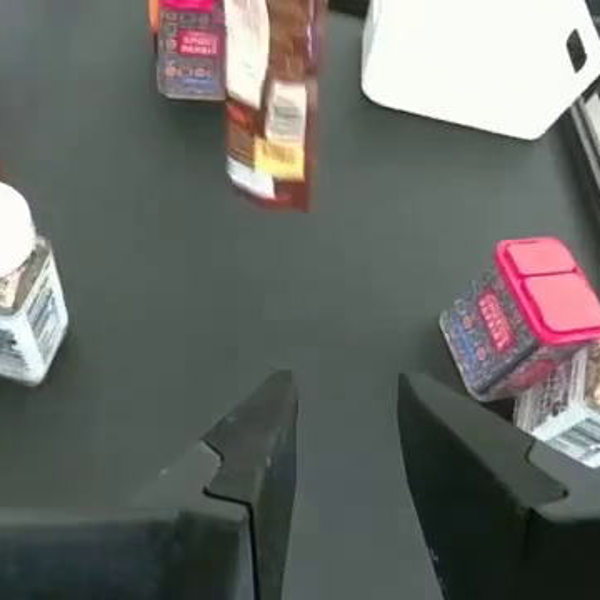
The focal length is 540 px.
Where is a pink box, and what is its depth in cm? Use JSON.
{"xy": [527, 317], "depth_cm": 27.9}
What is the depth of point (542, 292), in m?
0.283
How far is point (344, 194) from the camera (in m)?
0.414
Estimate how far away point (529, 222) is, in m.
0.440
